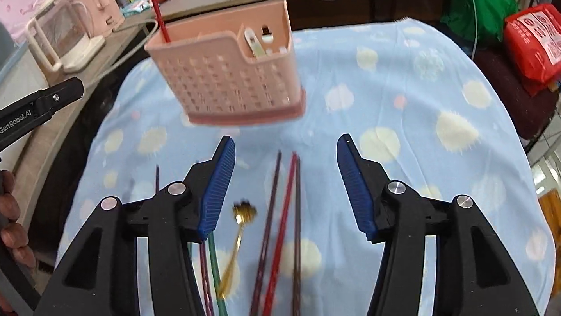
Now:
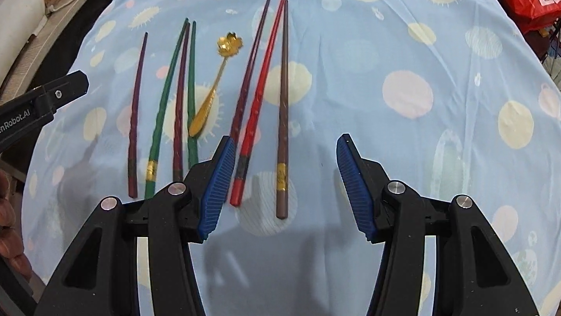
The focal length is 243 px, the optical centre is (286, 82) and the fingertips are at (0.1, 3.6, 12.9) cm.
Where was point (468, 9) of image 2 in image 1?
[481, 155]
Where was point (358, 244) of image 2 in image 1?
out of view
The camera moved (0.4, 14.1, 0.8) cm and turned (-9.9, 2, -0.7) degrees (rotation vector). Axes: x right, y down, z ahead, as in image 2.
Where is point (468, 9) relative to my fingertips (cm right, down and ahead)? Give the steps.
In image 1: (481, 155)
Lens distortion: too large to triangulate
Estimated depth ≈ 22.3 cm
Right of the camera ≈ 22.1 cm
Down from the camera ≈ -8.8 cm
Offset = (right, down, depth) - fingertips = (22.1, -8.8, 22.3) - (0.1, 3.6, 12.9) = (22.0, -12.4, 9.4) cm
Would closing now pinch that exact spot? no
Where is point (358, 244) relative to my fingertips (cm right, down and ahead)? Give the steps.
In image 1: out of view, so can't triangulate
Estimated depth ≈ 12.7 cm
Right of the camera ≈ 4.8 cm
Down from the camera ≈ 10.6 cm
Offset = (right, down, depth) - fingertips = (4.8, 10.6, 12.7) - (0.1, 3.6, 12.9) = (4.7, 7.0, -0.2) cm
Would closing now pinch that exact spot? no
